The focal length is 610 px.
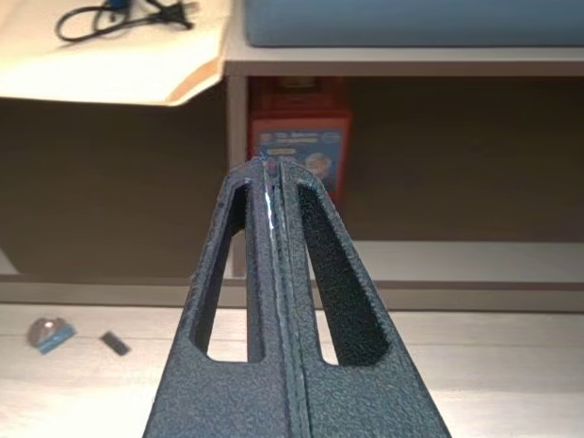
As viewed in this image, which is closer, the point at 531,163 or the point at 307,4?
the point at 307,4

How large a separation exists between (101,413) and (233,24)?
51.7 centimetres

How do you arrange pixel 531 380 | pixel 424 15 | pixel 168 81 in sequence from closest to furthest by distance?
pixel 168 81 → pixel 424 15 → pixel 531 380

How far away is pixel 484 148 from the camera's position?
106.5 centimetres

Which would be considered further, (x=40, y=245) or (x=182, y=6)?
(x=40, y=245)

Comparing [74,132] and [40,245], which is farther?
[74,132]

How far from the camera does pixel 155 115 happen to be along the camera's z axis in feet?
3.507

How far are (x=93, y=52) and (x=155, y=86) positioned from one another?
93mm

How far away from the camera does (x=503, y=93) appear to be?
1.166 metres

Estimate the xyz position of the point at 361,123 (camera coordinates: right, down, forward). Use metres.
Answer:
(0.118, -0.167, 1.087)

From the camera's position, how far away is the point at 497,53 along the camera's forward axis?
0.637m

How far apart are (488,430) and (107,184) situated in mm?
646

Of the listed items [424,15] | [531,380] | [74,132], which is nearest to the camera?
[424,15]

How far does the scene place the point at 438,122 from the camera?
3.618 feet

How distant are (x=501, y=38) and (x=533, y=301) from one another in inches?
17.13

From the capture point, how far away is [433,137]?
1076mm

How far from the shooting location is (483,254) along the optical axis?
915 millimetres

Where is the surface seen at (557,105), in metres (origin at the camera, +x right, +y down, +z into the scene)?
(0.468, -0.205, 1.150)

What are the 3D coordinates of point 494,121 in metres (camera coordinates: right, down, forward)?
(0.348, -0.170, 1.110)

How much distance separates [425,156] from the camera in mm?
1043

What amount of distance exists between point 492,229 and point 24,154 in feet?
2.479

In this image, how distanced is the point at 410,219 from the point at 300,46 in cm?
40.6

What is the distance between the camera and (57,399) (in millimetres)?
790
